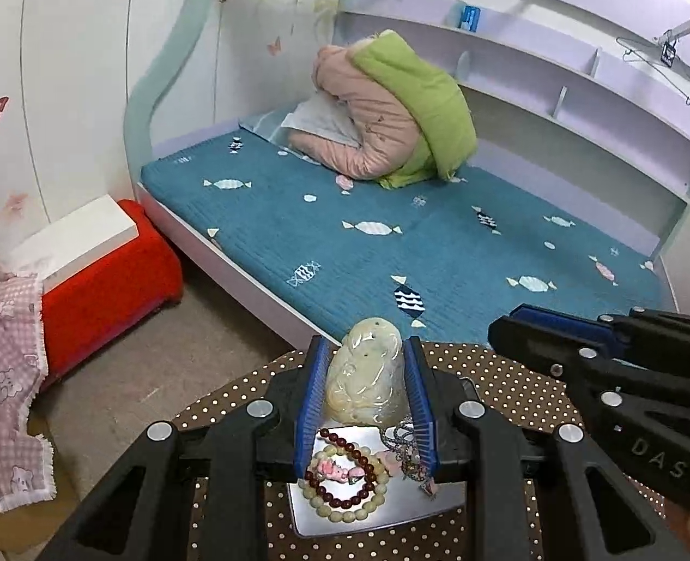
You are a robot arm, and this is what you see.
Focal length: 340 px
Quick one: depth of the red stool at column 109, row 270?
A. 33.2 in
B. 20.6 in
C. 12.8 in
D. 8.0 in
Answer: A.
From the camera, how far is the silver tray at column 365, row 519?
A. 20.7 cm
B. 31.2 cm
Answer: A.
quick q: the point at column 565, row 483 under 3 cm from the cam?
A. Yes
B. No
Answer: B.
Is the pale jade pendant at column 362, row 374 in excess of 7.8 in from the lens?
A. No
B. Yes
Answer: A.
